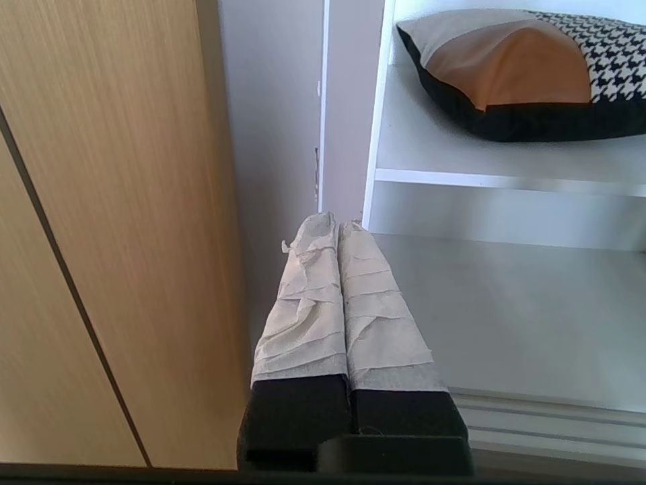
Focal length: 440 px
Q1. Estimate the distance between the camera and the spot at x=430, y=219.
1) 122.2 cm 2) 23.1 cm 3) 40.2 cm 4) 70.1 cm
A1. 1)

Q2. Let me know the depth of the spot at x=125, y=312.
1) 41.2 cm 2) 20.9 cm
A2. 1)

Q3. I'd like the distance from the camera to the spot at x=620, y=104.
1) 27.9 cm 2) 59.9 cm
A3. 2)

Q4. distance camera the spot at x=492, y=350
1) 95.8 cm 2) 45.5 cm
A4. 1)

